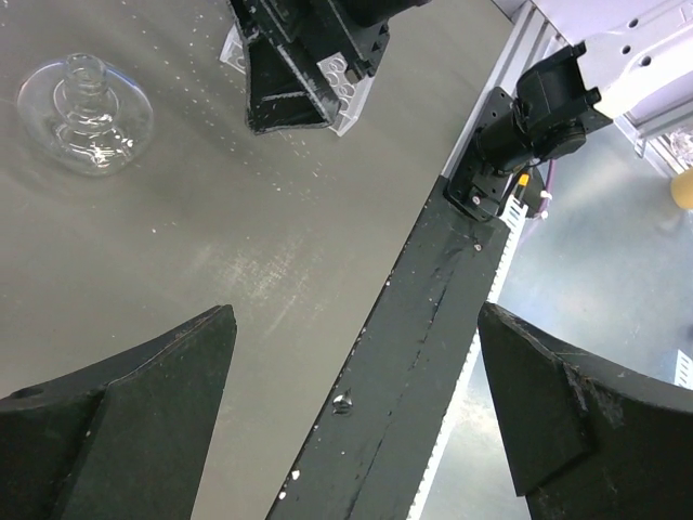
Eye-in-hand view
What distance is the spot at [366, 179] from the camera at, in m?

0.432 metres

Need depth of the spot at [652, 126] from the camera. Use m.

0.723 metres

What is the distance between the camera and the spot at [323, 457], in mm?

346 millimetres

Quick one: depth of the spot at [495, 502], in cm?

41.6 centimetres

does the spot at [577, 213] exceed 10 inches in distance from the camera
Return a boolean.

true

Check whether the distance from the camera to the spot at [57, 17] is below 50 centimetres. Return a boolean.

true

